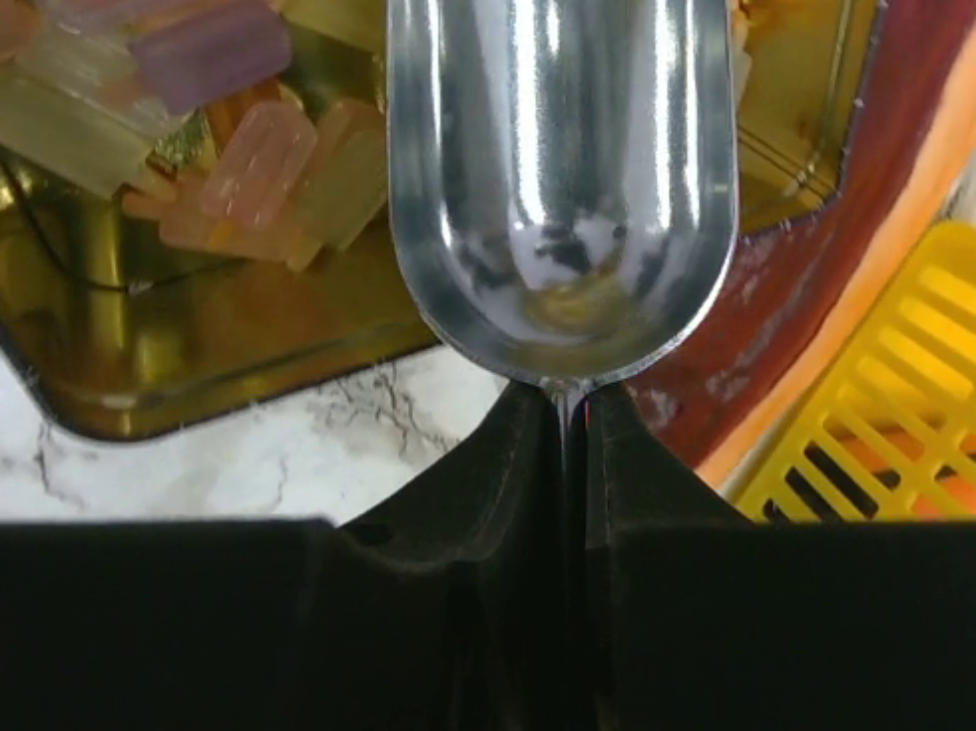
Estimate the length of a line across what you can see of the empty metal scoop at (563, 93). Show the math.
Real size ~ 5.5 cm
Opposite edges: (387, 93), (732, 93)
Size in the image = 732 - 387 = 345 px
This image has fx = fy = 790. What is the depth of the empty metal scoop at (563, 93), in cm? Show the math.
Distance from the camera = focal length * real size / size in the image = 790 * 5.5 / 345 = 12.6 cm
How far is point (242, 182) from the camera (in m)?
0.159
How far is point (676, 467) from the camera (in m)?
0.094
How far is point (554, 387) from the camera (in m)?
0.122
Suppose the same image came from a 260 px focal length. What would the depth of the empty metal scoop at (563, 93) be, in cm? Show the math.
Distance from the camera = focal length * real size / size in the image = 260 * 5.5 / 345 = 4.1 cm
